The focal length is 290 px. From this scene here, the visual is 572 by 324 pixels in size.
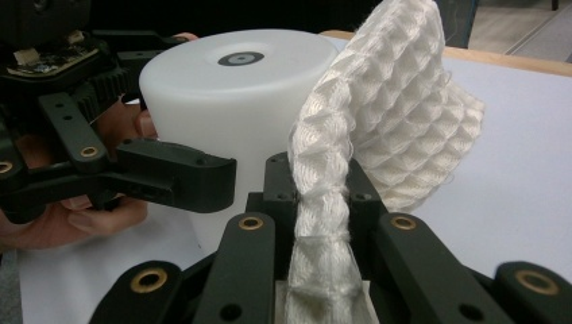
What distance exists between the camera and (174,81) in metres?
0.126

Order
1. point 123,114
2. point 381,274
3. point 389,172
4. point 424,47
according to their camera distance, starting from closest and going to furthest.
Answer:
point 381,274 < point 424,47 < point 389,172 < point 123,114

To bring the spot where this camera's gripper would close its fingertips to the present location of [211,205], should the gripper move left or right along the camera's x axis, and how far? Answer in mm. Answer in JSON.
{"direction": "left", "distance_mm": 41}

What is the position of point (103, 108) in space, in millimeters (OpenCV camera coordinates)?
(-97, -28, 155)

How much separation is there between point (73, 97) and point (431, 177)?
170 millimetres

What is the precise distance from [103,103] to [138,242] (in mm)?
119

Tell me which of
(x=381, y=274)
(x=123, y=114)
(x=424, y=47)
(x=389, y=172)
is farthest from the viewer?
(x=123, y=114)

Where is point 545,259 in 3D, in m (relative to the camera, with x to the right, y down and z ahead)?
(0.149, 0.056, 0.167)

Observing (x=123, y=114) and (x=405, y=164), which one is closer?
(x=405, y=164)

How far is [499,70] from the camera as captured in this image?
0.344 m

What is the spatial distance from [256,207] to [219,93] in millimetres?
54

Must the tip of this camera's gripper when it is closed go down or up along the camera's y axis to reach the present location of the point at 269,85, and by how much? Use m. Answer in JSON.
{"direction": "up", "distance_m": 0.037}

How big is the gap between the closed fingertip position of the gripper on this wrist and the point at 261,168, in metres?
0.030

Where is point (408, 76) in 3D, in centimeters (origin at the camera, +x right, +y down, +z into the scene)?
(4.6, -3.2, 10.9)

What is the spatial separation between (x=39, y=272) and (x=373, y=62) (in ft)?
0.885

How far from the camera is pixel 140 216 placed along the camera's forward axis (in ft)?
0.634

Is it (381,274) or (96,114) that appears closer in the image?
(381,274)

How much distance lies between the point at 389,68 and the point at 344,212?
0.054 metres

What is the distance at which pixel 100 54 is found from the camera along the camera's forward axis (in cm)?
15.1

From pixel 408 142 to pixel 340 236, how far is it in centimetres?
7.4

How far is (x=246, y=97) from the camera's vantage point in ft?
0.381

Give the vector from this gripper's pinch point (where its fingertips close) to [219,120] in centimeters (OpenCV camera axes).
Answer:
(-3.6, -2.3, 0.8)

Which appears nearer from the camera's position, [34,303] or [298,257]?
[298,257]

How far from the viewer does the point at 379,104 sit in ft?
0.350

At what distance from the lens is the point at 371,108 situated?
0.348 feet

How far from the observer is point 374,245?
0.077m

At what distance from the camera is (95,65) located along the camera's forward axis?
14.8cm
